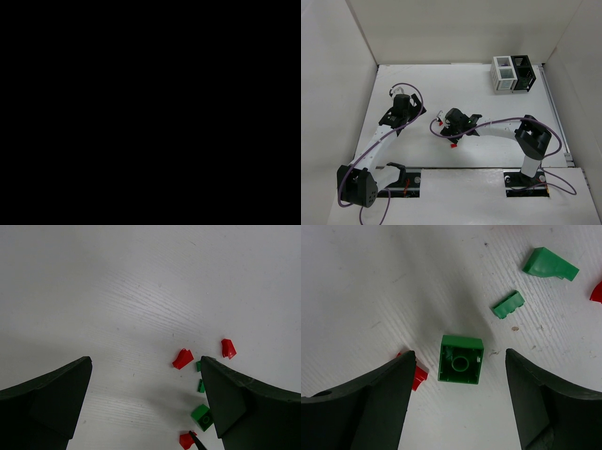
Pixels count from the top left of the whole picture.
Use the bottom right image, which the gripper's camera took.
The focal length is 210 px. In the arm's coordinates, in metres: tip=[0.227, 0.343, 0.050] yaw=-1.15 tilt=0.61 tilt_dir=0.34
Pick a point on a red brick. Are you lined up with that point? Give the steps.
Red brick: at (418, 375)
Spot straight below the gripper: (460, 351)
Offset right in the picture ≈ -0.035 m
Offset up in the picture ≈ -0.027 m
Picture right, in the arm's axes = (cos(yaw), sin(yaw)) = (cos(-1.15), sin(-1.15)) = (0.408, -0.913)
Picture up, in the arm's axes = (-sin(yaw), cos(yaw)) = (0.913, 0.408)
Move = offset right * picture right + offset up * picture up = -0.035 * (0.408, -0.913) + (-0.027) * (0.913, 0.408) = (-0.039, 0.021) m
Goal = tip + move = (0.227, 0.343) + (-0.039, 0.021) = (0.188, 0.364) m
Distance to move = sqrt((-0.039)^2 + 0.021^2) = 0.044 m
Lined up (within 0.02 m)? 0.044 >= 0.02, so no
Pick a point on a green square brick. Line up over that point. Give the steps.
Green square brick: at (460, 359)
Spot straight below the gripper: (460, 351)
Offset right in the picture ≈ 0.000 m
Offset up in the picture ≈ -0.010 m
Picture right, in the arm's axes = (cos(yaw), sin(yaw)) = (cos(-1.15), sin(-1.15)) = (0.408, -0.913)
Picture up, in the arm's axes = (-sin(yaw), cos(yaw)) = (0.913, 0.408)
Move = offset right * picture right + offset up * picture up = 0.000 * (0.408, -0.913) + (-0.010) * (0.913, 0.408) = (-0.009, -0.004) m
Goal = tip + move = (0.227, 0.343) + (-0.009, -0.004) = (0.218, 0.339) m
Distance to move = sqrt((-0.009)^2 + (-0.004)^2) = 0.010 m
Lined up before the move (within 0.02 m)? 0.010 < 0.02, so yes
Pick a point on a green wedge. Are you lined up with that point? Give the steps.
Green wedge: at (549, 264)
Spot straight below the gripper: (460, 351)
Offset right in the picture ≈ 0.064 m
Offset up in the picture ≈ 0.062 m
Picture right, in the arm's axes = (cos(yaw), sin(yaw)) = (cos(-1.15), sin(-1.15)) = (0.408, -0.913)
Picture up, in the arm's axes = (-sin(yaw), cos(yaw)) = (0.913, 0.408)
Move = offset right * picture right + offset up * picture up = 0.064 * (0.408, -0.913) + 0.062 * (0.913, 0.408) = (0.083, -0.033) m
Goal = tip + move = (0.227, 0.343) + (0.083, -0.033) = (0.310, 0.310) m
Distance to move = sqrt(0.083^2 + (-0.033)^2) = 0.089 m
Lined up (within 0.02 m)? 0.089 >= 0.02, so no
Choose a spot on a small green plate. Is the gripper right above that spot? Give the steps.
Small green plate: at (508, 304)
Spot straight below the gripper: (460, 351)
Offset right in the picture ≈ 0.038 m
Offset up in the picture ≈ 0.032 m
Picture right, in the arm's axes = (cos(yaw), sin(yaw)) = (cos(-1.15), sin(-1.15)) = (0.408, -0.913)
Picture up, in the arm's axes = (-sin(yaw), cos(yaw)) = (0.913, 0.408)
Move = offset right * picture right + offset up * picture up = 0.038 * (0.408, -0.913) + 0.032 * (0.913, 0.408) = (0.045, -0.022) m
Goal = tip + move = (0.227, 0.343) + (0.045, -0.022) = (0.272, 0.321) m
Distance to move = sqrt(0.045^2 + (-0.022)^2) = 0.050 m
Lined up (within 0.02 m)? 0.050 >= 0.02, so no
